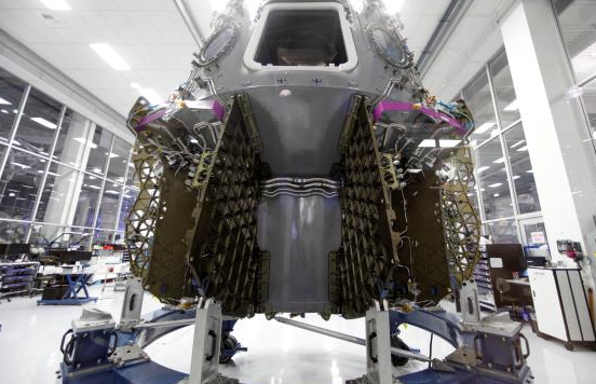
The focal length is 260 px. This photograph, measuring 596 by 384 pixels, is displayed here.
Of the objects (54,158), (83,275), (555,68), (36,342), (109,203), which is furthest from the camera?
(109,203)

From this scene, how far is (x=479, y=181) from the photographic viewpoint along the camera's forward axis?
8711 millimetres

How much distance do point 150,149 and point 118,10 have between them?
7164 mm

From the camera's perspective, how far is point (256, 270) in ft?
7.36

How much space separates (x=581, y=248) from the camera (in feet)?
15.2

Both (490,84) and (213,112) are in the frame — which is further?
(490,84)

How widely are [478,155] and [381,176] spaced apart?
9426mm

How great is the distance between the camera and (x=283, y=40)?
8.50ft

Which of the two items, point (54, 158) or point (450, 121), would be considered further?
point (54, 158)

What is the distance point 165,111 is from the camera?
2136 millimetres

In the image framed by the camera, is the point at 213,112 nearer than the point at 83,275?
Yes

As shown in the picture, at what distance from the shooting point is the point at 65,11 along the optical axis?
7312mm

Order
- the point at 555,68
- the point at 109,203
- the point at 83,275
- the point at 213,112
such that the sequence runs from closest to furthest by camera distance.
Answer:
the point at 213,112
the point at 555,68
the point at 83,275
the point at 109,203

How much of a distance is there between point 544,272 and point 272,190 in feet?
18.7

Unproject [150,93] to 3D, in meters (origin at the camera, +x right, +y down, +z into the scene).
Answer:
(-5.95, -4.02, 10.95)

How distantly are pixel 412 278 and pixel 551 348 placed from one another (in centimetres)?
431

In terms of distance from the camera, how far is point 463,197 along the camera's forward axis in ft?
9.04

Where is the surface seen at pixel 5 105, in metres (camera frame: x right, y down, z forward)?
(-9.84, -2.95, 9.34)

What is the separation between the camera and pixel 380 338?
139cm

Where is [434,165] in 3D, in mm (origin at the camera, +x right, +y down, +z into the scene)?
(1326, -257, 2495)

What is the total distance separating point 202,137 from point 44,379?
3368 millimetres

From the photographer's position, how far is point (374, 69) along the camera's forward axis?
6.57 ft

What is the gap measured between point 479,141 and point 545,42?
3.37 m
